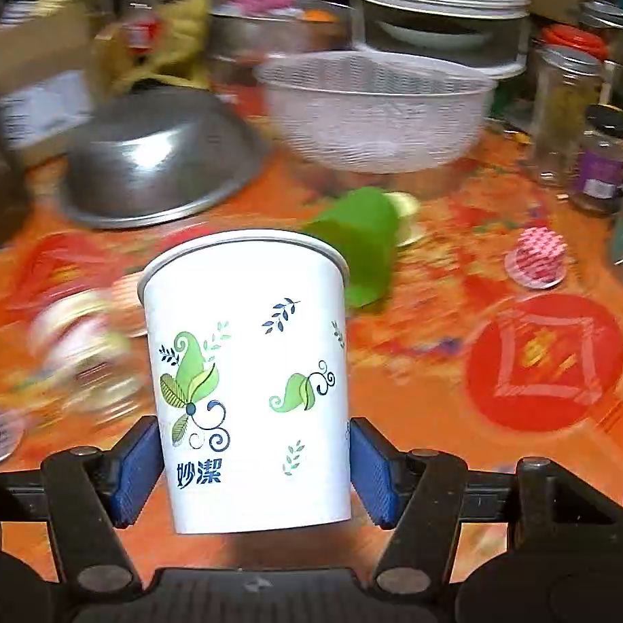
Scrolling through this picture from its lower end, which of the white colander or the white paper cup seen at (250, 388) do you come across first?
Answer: the white paper cup
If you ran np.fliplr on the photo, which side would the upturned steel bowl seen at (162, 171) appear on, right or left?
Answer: right
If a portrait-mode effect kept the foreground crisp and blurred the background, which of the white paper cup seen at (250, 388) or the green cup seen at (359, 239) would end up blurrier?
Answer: the green cup
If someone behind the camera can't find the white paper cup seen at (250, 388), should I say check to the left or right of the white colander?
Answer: left
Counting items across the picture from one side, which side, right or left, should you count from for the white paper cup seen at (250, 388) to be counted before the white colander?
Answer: left
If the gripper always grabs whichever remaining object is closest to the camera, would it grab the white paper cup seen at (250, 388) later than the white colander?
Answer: no
